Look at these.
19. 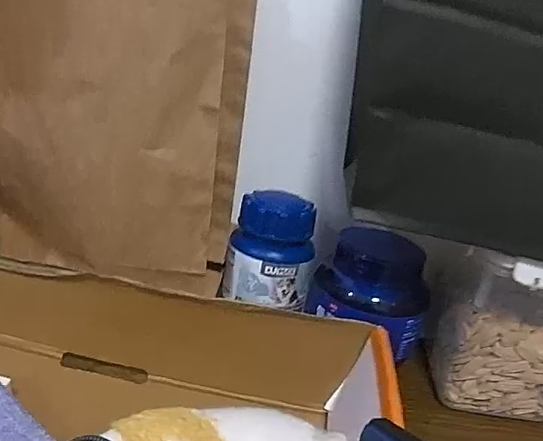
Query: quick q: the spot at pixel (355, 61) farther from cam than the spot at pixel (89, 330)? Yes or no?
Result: yes
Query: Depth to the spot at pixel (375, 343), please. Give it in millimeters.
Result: 312 mm
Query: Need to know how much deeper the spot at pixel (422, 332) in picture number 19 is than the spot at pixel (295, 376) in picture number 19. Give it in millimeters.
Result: 98 mm
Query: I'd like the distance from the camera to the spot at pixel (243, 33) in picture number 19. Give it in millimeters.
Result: 385 mm
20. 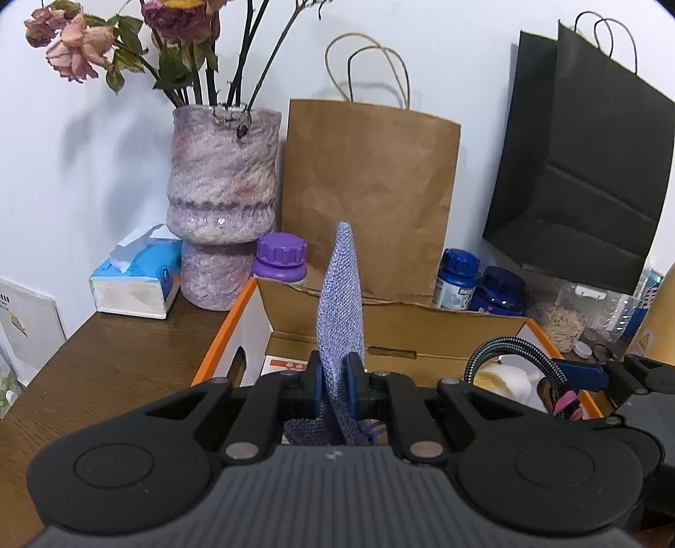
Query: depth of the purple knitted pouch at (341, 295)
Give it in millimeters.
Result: 150 mm
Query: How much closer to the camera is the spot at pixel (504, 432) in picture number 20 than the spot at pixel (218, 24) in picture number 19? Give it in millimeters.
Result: 294 mm
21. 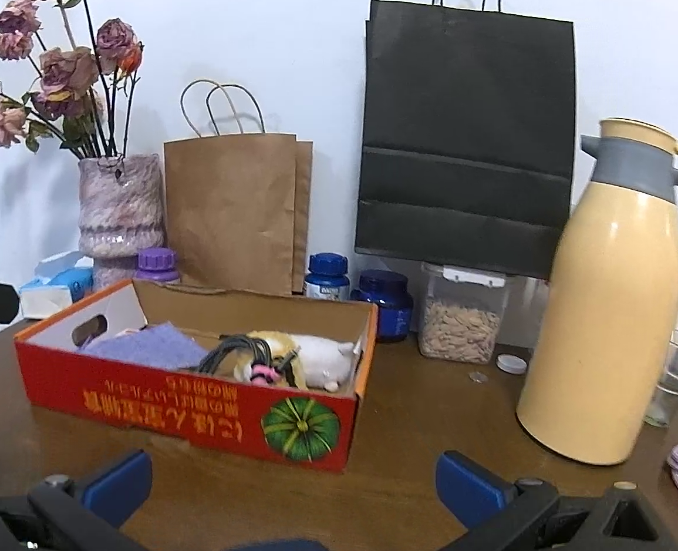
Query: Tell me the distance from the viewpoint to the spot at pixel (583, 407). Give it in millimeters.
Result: 334 mm
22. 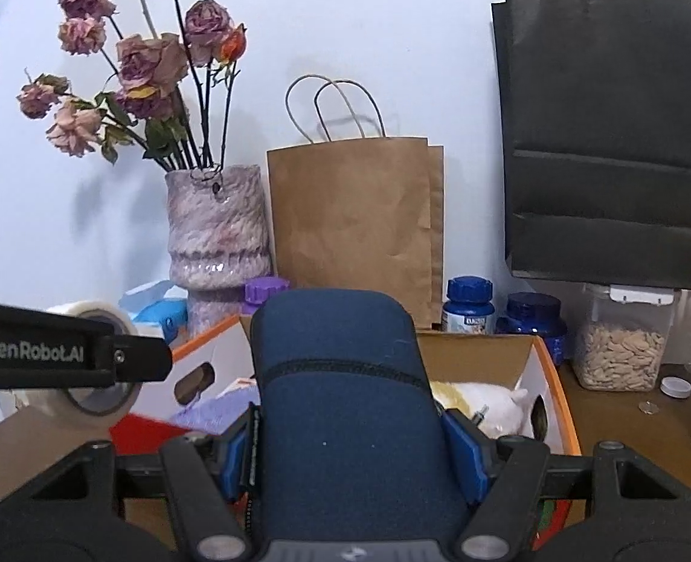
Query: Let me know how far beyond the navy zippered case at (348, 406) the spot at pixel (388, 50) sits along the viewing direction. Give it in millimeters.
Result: 397 mm
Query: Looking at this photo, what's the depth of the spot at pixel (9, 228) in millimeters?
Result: 810 mm
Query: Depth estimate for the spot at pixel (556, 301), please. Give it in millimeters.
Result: 480 mm
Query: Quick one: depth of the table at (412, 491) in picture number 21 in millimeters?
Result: 298 mm
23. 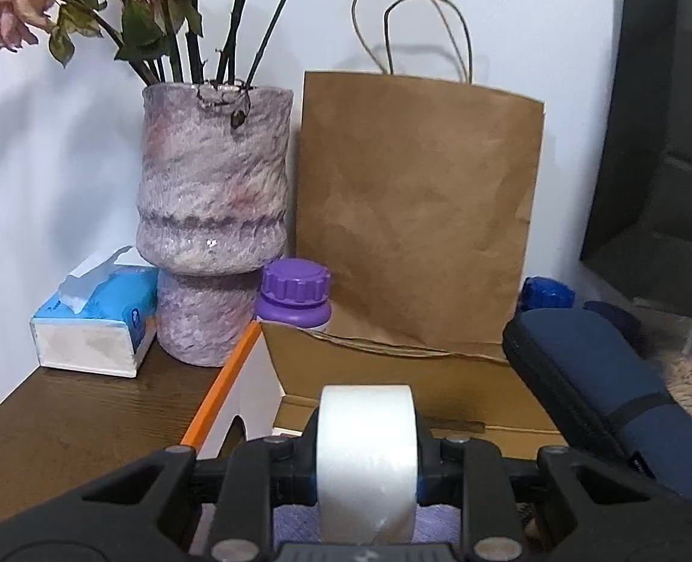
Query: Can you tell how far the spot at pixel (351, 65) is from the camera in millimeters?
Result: 386 mm
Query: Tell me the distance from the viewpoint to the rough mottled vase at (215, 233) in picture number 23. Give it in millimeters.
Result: 329 mm
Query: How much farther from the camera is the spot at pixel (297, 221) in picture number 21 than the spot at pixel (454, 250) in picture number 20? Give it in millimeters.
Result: 187 mm
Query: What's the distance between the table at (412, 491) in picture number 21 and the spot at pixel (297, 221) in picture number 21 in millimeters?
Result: 396 mm
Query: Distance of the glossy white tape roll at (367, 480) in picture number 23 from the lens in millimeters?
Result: 93 mm
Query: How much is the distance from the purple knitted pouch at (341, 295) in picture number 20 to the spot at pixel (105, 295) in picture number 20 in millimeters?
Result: 318 mm
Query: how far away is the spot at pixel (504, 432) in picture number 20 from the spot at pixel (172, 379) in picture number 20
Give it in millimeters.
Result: 285 mm
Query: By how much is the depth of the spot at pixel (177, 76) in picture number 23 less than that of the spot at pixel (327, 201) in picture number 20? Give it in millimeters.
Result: 62 mm
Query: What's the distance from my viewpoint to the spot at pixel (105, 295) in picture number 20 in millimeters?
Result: 304 mm
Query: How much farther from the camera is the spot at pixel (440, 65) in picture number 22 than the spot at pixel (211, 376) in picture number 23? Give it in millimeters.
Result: 132 mm
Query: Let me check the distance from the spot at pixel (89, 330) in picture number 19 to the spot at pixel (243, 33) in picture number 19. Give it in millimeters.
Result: 224 mm
